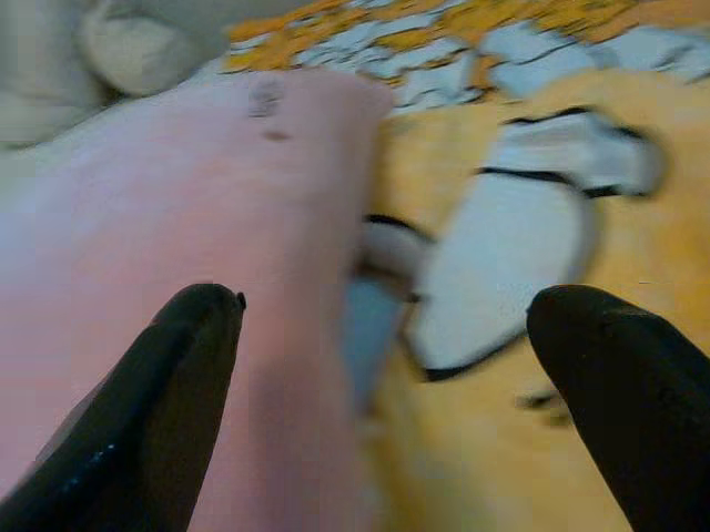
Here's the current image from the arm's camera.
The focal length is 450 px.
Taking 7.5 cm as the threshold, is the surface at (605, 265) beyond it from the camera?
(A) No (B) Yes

B

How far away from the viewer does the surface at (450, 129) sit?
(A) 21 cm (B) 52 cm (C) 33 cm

C

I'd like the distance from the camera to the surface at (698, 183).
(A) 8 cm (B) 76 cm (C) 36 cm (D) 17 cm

D

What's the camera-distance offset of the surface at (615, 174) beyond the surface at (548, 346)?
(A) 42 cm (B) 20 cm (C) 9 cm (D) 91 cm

C

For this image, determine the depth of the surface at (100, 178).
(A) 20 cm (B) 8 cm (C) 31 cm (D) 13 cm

A

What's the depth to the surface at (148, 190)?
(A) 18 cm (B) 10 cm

A

